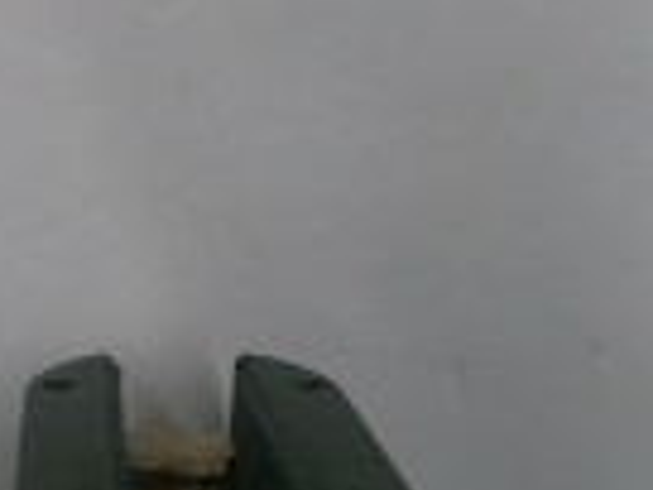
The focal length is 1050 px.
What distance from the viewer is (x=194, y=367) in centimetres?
11.4

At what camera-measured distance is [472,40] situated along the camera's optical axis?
12.7 centimetres

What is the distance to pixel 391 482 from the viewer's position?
0.079 m

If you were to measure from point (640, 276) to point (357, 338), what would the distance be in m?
0.033

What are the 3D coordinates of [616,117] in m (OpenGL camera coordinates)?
(0.031, 0.014, -0.130)

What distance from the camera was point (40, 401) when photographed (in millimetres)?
86

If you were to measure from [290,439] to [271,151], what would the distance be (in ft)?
0.146

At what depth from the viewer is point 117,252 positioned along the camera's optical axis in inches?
4.46

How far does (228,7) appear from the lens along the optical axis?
120 mm

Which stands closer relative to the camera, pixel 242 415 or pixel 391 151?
pixel 242 415

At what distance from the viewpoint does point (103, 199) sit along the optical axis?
0.373ft

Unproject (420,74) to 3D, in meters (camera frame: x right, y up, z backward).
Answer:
(0.009, 0.018, -0.125)

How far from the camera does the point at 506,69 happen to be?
0.418 feet

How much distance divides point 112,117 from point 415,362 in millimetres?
43

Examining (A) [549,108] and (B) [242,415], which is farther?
(A) [549,108]

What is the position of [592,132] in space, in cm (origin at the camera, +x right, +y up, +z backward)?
(2.8, 1.2, -12.9)

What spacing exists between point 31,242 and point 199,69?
2.7cm

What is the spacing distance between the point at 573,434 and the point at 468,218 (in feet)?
0.088

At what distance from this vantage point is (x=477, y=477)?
0.121 m

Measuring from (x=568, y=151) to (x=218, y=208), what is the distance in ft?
0.131

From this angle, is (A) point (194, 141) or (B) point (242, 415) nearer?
(B) point (242, 415)
